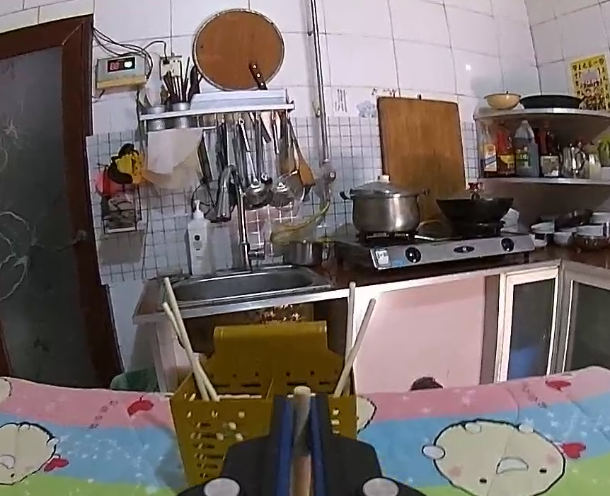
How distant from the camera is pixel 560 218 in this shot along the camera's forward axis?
1.935 metres

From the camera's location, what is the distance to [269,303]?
117.8 cm

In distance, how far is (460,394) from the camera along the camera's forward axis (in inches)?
20.54

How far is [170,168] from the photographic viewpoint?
146.9 cm

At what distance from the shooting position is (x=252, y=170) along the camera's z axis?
1.631 metres

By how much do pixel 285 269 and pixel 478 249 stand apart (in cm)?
70.2

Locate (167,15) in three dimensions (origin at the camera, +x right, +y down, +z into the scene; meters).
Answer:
(-0.556, -0.971, 1.558)

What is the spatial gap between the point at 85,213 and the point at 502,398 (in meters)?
1.574

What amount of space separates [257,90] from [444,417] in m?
1.491

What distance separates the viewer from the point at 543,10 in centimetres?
192.9

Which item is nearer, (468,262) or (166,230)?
(468,262)

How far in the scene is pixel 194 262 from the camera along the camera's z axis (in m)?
1.628

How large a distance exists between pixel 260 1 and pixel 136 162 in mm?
883

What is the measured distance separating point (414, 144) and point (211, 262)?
1.020 meters

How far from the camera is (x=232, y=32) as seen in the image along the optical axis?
161.8 cm

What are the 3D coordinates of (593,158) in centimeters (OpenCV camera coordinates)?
(132.4, -44.4, 166.8)

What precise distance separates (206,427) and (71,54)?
67.51 inches

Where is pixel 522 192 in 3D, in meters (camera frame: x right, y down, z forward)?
(1.095, -0.299, 2.004)

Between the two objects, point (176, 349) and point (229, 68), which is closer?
point (176, 349)

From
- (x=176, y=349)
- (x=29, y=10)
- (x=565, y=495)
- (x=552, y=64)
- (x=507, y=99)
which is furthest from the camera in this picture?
(x=552, y=64)

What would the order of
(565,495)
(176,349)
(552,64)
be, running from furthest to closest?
(552,64) → (176,349) → (565,495)

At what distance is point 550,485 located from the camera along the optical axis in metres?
0.315
